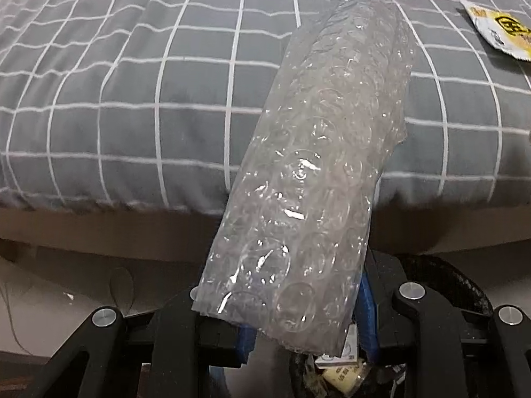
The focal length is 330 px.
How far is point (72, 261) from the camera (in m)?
0.602
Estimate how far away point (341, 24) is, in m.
0.122
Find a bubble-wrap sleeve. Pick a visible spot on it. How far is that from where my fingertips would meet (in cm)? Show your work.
Where the fingertips would meet: at (304, 240), depth ≈ 13.1 cm
Bubble-wrap sleeve: at (319, 177), depth ≈ 8.4 cm
Ahead = object depth − fingertip depth = 8.4 − 13.1 = -4.7 cm
Right of the fingertips ≈ 0.4 cm
Down from the fingertips ≈ -2.9 cm
Straight-line distance = √(ahead² + right² + down²) = √((-4.7)² + 0.4² + (-2.9)²) = 5.5 cm
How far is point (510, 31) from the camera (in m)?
0.267
